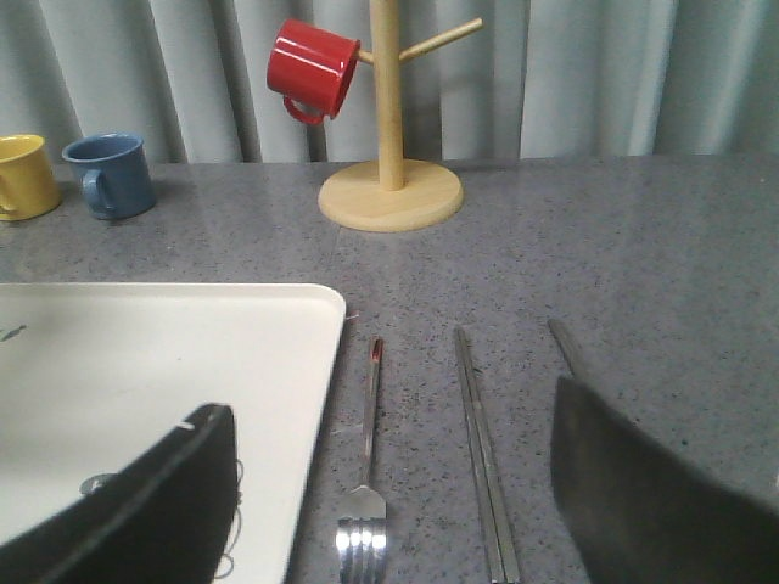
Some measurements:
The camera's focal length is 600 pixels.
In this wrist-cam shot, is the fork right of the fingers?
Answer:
nope
